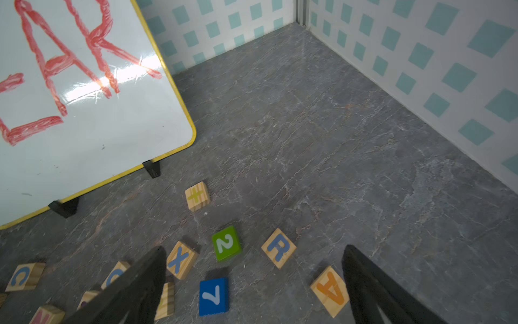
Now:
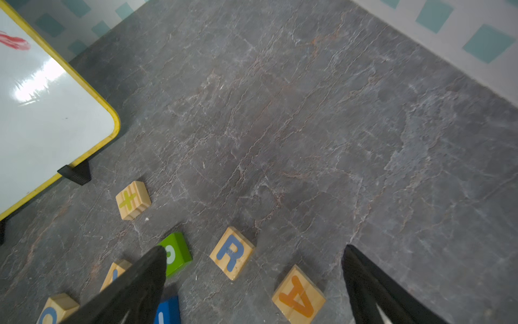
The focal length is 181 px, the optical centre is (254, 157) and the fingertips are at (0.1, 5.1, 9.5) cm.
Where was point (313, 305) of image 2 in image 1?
[344, 296]
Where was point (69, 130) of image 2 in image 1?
[160, 135]
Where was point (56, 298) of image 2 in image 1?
[124, 263]
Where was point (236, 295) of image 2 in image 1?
[277, 284]
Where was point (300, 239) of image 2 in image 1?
[333, 248]
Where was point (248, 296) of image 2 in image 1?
[288, 287]
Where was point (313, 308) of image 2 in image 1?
[344, 298]
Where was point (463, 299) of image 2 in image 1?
[460, 312]
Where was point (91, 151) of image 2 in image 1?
[169, 153]
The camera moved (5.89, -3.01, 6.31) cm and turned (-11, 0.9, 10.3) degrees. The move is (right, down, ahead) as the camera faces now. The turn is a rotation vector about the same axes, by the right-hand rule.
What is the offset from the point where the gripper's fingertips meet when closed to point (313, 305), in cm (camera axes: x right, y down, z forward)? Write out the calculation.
Match in image 1: (344, 296)
Lens distortion: small
With the camera's turn undone = (344, 296) rotated by (11, -0.9, -10.3) degrees = (349, 231)
Parallax in y = 231 - 305 = -74 px
Pixels from centre = 231 - 157 = 74 px
Depth = (focal length * move down - pixels from centre * move ahead) / parallax = (181 * (-3.01) - 74 * 6.31) / (-74) = (-544.81 - 466.94) / (-74) = -1011.75 / (-74) = 13.7 cm
Right of the camera: about 4.4 cm
Down from the camera: about 10.5 cm
From the fingertips = (right, down, depth) - fingertips = (4.4, 10.5, 13.7) - (0.1, 5.1, 9.5) = (4.3, 5.4, 4.2) cm
Between the fingers? no
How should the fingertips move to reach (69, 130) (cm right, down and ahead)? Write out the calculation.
Match in image 1: (160, 135)
Lens distortion: small
With the camera's turn undone = (160, 135) rotated by (11, -0.9, -10.3) degrees = (147, 117)
Parallax in x = 147 - 69 = 78 px
Pixels from centre = 147 - 254 = -107 px
Depth = (focal length * move right - pixels from centre * move ahead) / parallax = (181 * 5.89 - (-107) * 6.31) / 78 = (1066.09 - (-675.17)) / 78 = 1741.26 / 78 = 22.3 cm
Right of the camera: about -22.9 cm
Down from the camera: about -3.1 cm
From the fingertips = (right, down, depth) - fingertips = (-22.9, -3.1, 22.3) - (0.1, 5.1, 9.5) = (-23.0, -8.2, 12.8) cm
Between the fingers? no
